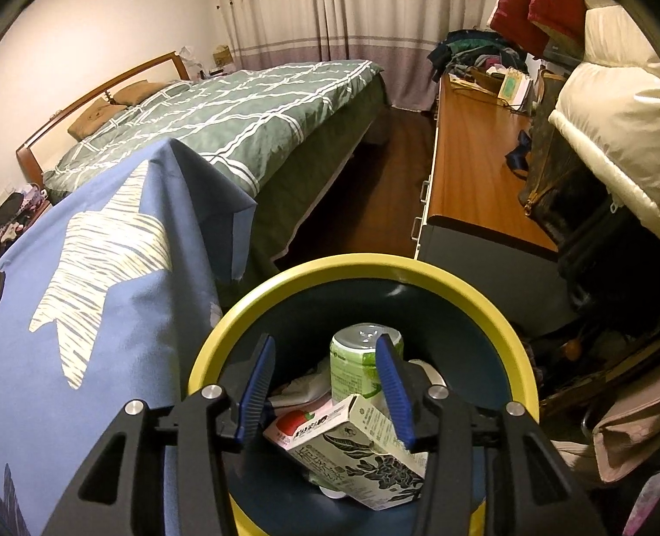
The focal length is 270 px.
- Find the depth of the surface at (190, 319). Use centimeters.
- 19 cm
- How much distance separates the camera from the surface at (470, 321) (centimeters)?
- 18 cm
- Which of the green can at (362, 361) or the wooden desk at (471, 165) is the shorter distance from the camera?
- the green can
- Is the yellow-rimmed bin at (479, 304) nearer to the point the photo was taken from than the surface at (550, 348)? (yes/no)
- yes
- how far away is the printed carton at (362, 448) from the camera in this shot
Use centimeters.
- 16 cm
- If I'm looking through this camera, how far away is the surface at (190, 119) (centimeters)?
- 95 cm
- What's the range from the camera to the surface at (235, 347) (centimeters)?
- 18 cm
